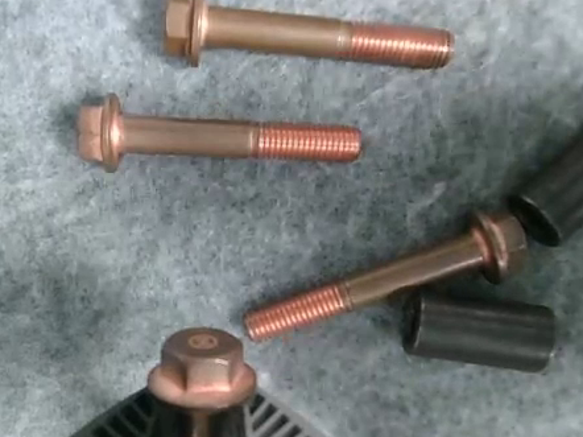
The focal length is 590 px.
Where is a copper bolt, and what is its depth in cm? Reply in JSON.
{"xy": [195, 27], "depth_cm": 15.1}
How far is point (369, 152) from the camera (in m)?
0.164
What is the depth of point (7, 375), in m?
0.176
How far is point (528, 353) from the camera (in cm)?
15.2
